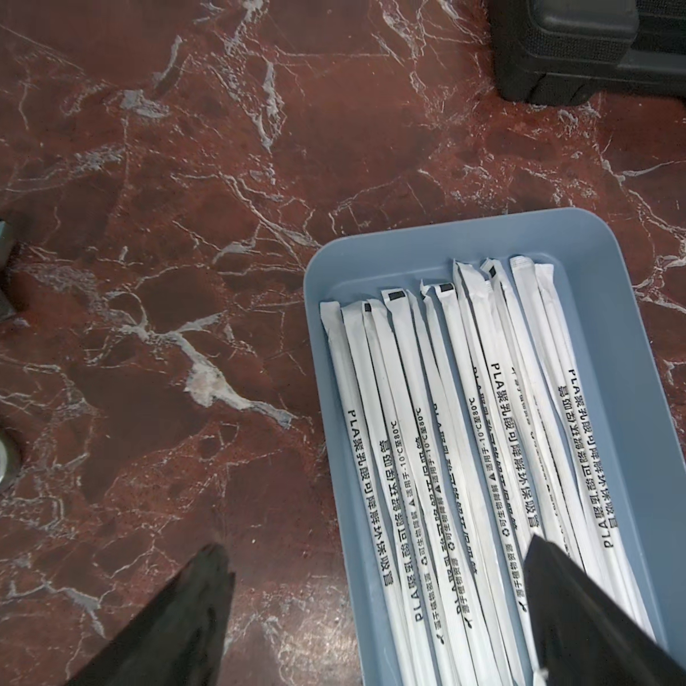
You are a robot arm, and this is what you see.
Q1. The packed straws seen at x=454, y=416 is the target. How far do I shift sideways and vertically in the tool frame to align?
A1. 0.045 metres right, 0.051 metres down.

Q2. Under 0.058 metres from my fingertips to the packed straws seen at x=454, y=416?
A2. No.

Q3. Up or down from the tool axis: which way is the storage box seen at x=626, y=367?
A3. Down.

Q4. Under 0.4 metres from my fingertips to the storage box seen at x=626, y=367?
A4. Yes.

